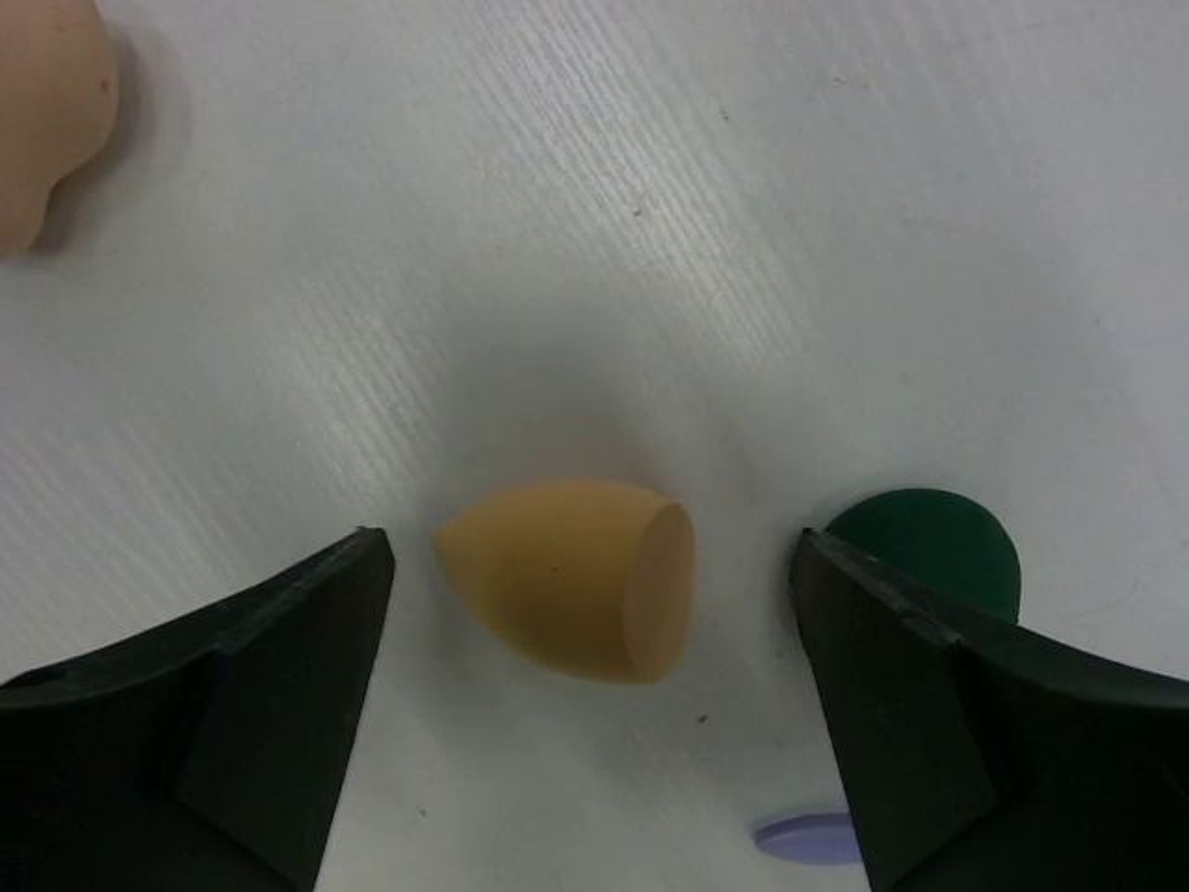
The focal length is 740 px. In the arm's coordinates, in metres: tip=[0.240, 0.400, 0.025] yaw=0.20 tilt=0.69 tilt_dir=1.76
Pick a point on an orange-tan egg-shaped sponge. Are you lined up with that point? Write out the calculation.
Orange-tan egg-shaped sponge: at (573, 578)
Going straight down, the gripper lands at: (588, 545)
Offset right in the picture ≈ -0.002 m
Offset up in the picture ≈ -0.001 m
Picture right, in the arm's axes = (cos(yaw), sin(yaw)) = (cos(0.20), sin(0.20)) = (0.980, 0.199)
Picture up, in the arm's axes = (-sin(yaw), cos(yaw)) = (-0.199, 0.980)
Move = offset right · picture right + offset up · picture up = -0.002 · (0.980, 0.199) + (-0.001) · (-0.199, 0.980) = (-0.002, -0.001) m
New position = tip + move = (0.240, 0.400) + (-0.002, -0.001) = (0.238, 0.399) m
Distance to move = √((-0.002)² + (-0.001)²) = 0.002 m
Lined up (within 0.02 m)? 0.002 < 0.02, so yes
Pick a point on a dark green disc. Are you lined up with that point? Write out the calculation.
Dark green disc: at (927, 547)
Going straight down, the gripper lands at: (588, 545)
Offset right in the picture ≈ 0.076 m
Offset up in the picture ≈ -0.005 m
Picture right, in the arm's axes = (cos(yaw), sin(yaw)) = (cos(0.20), sin(0.20)) = (0.980, 0.199)
Picture up, in the arm's axes = (-sin(yaw), cos(yaw)) = (-0.199, 0.980)
Move = offset right · picture right + offset up · picture up = 0.076 · (0.980, 0.199) + (-0.005) · (-0.199, 0.980) = (0.075, 0.010) m
New position = tip + move = (0.240, 0.400) + (0.075, 0.010) = (0.315, 0.410) m
Distance to move = √(0.075² + 0.010²) = 0.076 m
Lined up (within 0.02 m)? 0.076 ≥ 0.02, so no
